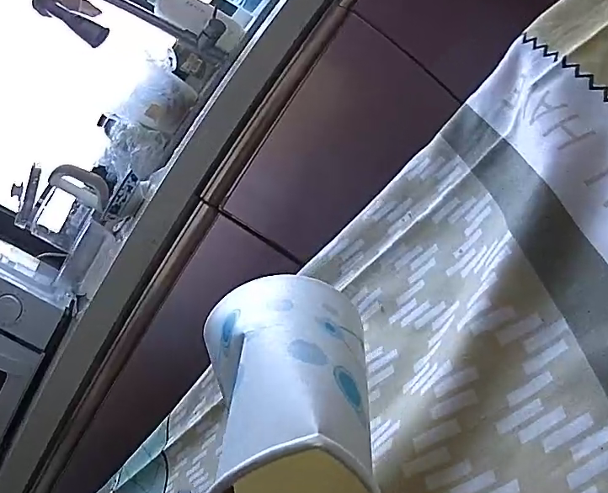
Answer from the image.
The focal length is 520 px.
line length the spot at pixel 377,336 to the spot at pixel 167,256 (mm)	437
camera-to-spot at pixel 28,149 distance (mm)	1145
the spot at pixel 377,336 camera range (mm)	223
